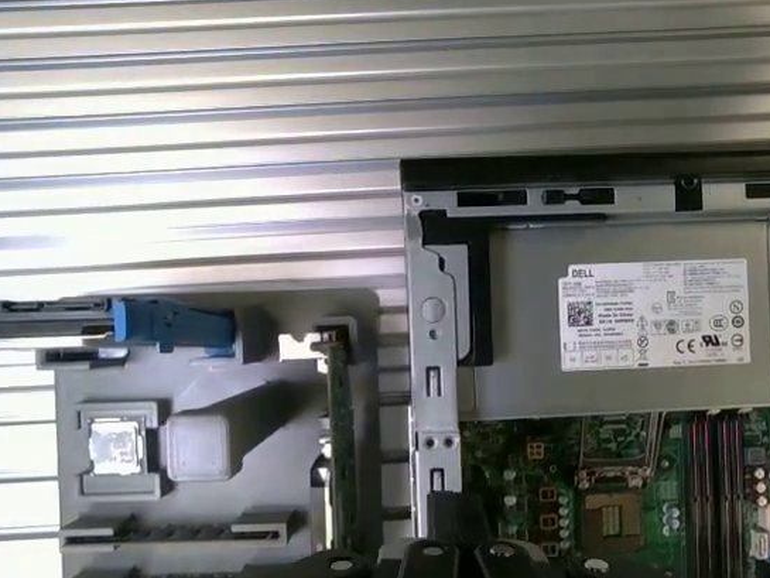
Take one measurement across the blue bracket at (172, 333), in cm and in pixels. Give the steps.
Physical size ≈ 2.3 cm
Endpoints: (171, 351), (174, 302)
Apparent size = √((174 - 171)² + (351 - 302)²) = 49 px
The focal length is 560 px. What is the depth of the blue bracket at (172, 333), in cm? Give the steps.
Depth = focal length · physical size / apparent size = 560 · 2.3 / 49 = 26.3 cm
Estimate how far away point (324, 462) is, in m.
0.310
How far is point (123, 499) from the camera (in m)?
0.360
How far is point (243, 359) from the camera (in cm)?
33.8
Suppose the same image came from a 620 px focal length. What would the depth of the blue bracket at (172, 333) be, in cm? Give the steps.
Depth = focal length · physical size / apparent size = 620 · 2.3 / 49 = 29.1 cm
